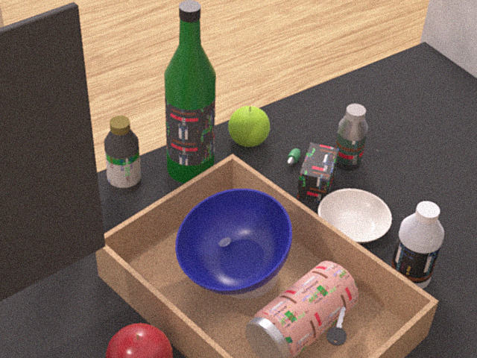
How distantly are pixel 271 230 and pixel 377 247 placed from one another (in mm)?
181

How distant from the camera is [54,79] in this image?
805mm

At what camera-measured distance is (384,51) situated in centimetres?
280.6

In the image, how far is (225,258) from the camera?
1.129m

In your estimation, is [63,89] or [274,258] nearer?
[63,89]

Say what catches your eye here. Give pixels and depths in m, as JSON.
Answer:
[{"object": "bowl", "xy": [356, 214], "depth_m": 1.245}, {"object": "jar", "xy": [302, 312], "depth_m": 1.020}]

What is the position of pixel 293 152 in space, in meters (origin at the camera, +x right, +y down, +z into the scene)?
(0.090, -0.043, 1.324)

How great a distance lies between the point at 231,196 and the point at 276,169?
20.2cm

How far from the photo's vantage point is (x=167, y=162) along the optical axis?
50.83 inches

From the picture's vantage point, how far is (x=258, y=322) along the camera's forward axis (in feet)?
3.312

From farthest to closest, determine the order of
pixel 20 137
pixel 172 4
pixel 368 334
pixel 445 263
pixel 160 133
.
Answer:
pixel 172 4, pixel 160 133, pixel 445 263, pixel 368 334, pixel 20 137

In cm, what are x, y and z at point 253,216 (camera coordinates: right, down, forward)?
(2.2, 5.3, 114.0)

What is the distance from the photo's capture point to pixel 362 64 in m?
2.746

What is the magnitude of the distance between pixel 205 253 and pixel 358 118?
0.330 m

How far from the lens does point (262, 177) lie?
1.193 m

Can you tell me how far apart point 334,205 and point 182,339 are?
1.143 feet

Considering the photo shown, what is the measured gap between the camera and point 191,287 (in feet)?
3.712

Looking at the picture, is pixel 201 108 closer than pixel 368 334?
No
